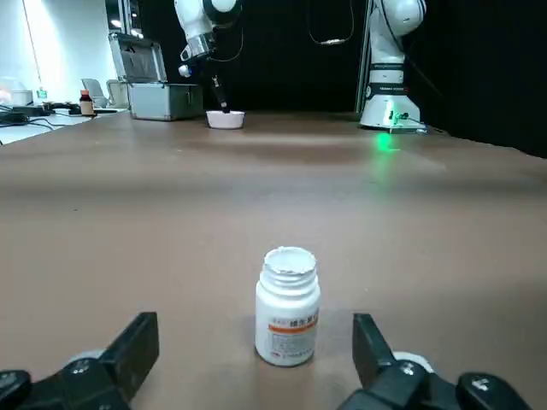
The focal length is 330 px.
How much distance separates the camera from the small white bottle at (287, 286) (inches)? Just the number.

6.3

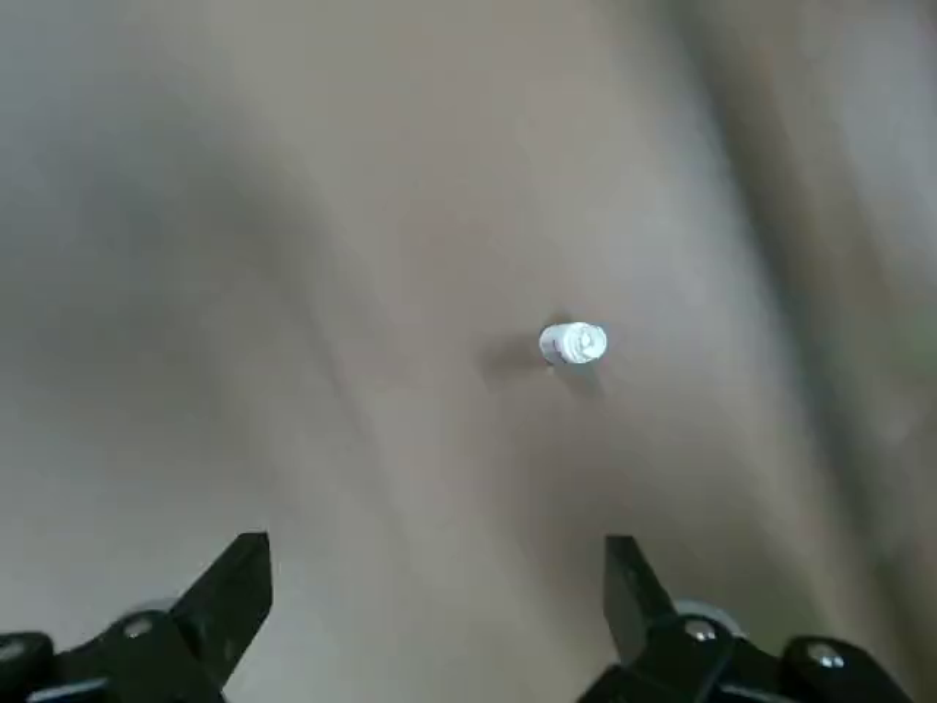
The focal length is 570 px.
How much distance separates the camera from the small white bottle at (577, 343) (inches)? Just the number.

17.7

